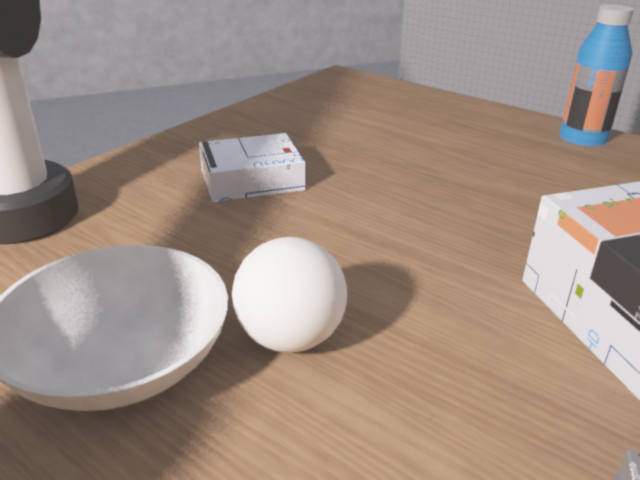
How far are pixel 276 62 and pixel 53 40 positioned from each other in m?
1.117

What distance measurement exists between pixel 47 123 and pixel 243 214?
256.8cm

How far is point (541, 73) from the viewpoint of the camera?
0.895 metres

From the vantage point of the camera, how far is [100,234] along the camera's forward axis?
0.479 metres

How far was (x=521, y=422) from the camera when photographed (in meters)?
0.326

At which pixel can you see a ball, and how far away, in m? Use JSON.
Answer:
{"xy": [289, 294], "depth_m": 0.329}

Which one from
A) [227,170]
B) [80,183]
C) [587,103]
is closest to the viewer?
[227,170]

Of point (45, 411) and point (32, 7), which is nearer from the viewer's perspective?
point (45, 411)

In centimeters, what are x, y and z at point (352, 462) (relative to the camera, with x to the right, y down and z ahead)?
(1.6, 10.9, 30.3)

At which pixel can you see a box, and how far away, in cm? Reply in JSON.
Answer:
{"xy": [251, 167], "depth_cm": 51.8}

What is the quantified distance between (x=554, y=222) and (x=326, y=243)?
165mm

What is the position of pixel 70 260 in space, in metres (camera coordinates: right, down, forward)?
(-0.155, 0.013, 0.385)

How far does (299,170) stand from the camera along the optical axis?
53.2 cm

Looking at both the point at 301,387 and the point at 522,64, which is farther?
the point at 522,64

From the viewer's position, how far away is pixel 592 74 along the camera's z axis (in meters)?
0.601

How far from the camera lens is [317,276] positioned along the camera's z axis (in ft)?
1.102

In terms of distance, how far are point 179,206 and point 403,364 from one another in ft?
0.818

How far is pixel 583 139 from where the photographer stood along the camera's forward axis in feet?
2.080

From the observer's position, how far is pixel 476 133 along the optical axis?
66.0cm
